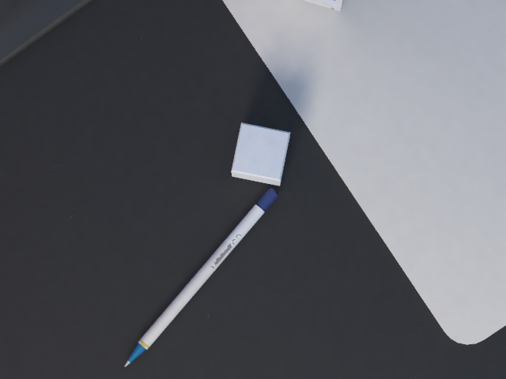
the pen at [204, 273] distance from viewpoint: 88.1cm.
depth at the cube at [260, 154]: 86.6cm.
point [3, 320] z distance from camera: 88.6cm.
